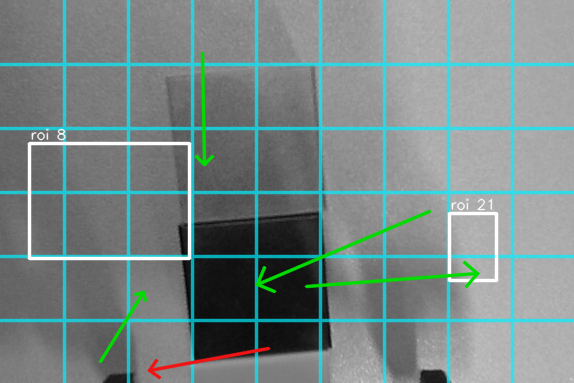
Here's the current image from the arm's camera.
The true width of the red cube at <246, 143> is three centimetres.
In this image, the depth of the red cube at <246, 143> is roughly eleven centimetres.
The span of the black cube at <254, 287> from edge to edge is three centimetres.
